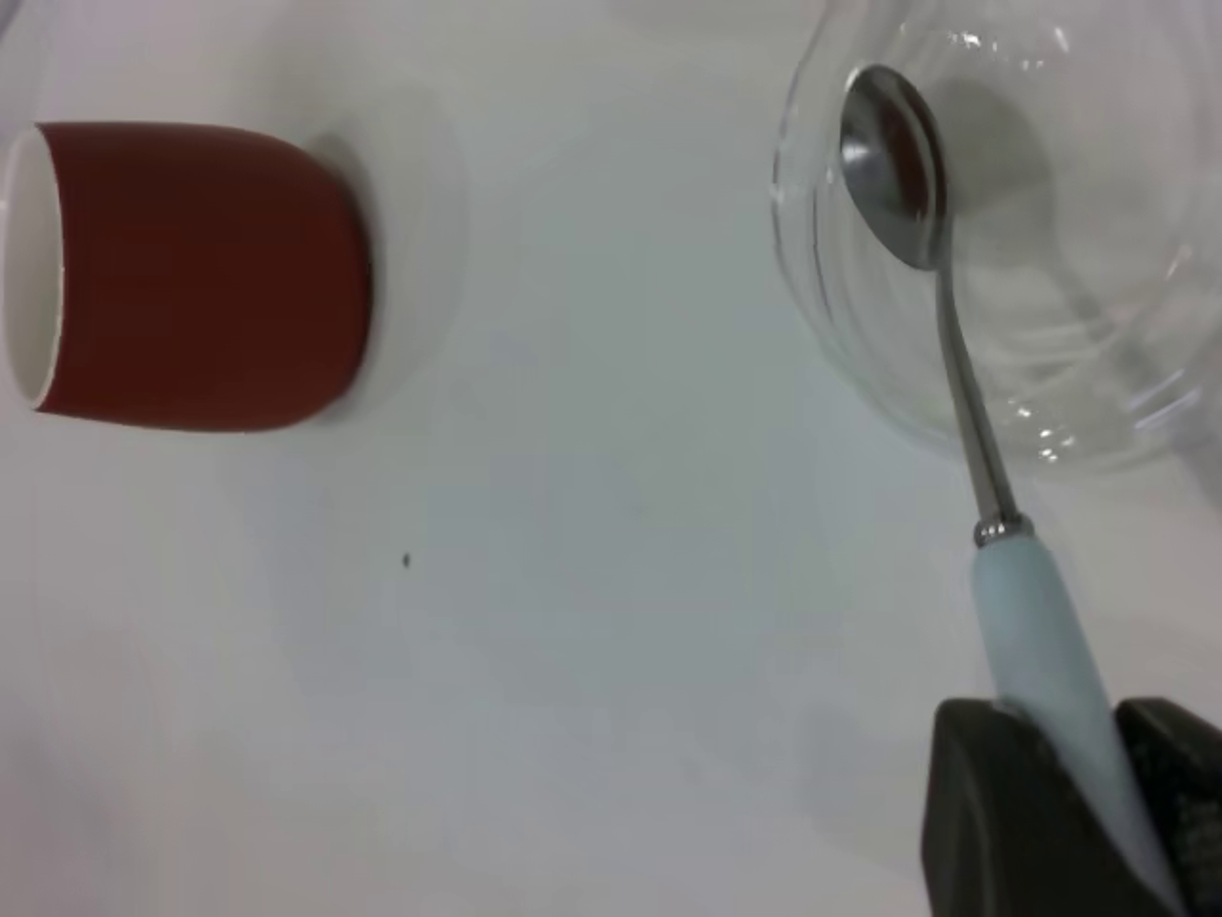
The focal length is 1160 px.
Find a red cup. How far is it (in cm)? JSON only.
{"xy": [188, 262], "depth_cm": 31.3}
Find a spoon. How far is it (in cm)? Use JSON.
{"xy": [892, 163], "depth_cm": 19.6}
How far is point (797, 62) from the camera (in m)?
0.22
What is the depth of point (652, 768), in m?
0.26
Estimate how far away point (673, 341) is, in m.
0.25
